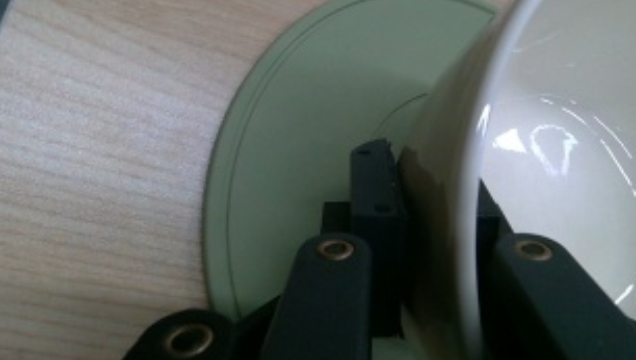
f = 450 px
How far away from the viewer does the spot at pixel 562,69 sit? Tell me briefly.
About 14.5 centimetres from the camera.
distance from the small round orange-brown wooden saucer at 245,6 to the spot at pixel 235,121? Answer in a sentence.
I don't see any small round orange-brown wooden saucer in this image.
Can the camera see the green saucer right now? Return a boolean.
true
